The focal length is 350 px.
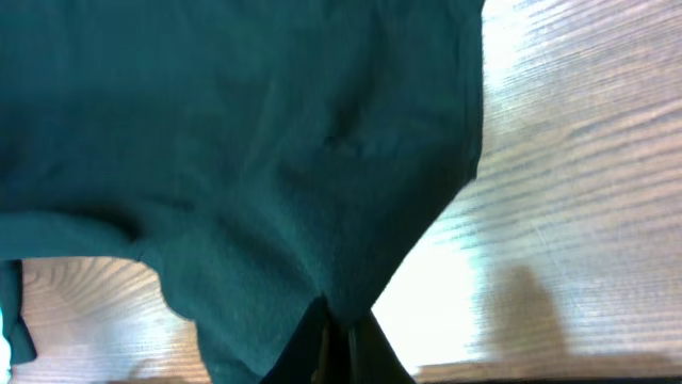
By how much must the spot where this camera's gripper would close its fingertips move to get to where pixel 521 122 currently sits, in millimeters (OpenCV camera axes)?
(132, -84, 151)

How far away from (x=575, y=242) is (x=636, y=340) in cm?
9.0

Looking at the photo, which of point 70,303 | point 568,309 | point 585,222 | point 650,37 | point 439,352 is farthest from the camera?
point 70,303

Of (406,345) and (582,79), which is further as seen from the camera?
(406,345)

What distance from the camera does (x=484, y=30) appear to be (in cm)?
23.8

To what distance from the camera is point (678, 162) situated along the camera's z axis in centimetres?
22.3

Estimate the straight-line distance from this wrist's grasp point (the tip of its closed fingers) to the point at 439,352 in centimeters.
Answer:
26.6

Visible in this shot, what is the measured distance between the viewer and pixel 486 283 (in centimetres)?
28.5

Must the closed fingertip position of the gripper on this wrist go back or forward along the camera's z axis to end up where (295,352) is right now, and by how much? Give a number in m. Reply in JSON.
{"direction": "back", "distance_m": 0.032}

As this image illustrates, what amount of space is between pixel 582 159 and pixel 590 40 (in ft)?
0.256

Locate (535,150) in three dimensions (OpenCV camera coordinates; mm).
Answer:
(142, -29, 248)

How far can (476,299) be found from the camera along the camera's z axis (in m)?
0.292

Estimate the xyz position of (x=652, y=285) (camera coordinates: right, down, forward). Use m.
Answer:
(0.226, 0.068, 0.246)

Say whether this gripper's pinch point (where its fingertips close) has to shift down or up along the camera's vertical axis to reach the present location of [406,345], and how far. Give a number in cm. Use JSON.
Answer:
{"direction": "down", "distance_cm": 11.1}

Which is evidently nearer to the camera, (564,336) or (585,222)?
(585,222)

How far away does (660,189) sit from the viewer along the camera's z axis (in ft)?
0.754

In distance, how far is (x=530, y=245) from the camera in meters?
0.266

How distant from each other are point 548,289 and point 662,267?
7.3cm

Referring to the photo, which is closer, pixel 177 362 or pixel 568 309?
pixel 568 309

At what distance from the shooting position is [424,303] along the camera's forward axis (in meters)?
0.308

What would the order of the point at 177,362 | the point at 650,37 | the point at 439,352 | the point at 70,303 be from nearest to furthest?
1. the point at 650,37
2. the point at 439,352
3. the point at 177,362
4. the point at 70,303

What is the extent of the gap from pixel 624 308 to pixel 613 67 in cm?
17.5

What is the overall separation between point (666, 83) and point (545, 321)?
18.8 centimetres

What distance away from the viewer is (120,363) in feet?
1.588

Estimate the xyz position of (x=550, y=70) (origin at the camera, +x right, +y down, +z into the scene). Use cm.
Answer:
(14.4, -8.1, 23.2)

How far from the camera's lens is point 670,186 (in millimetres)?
228
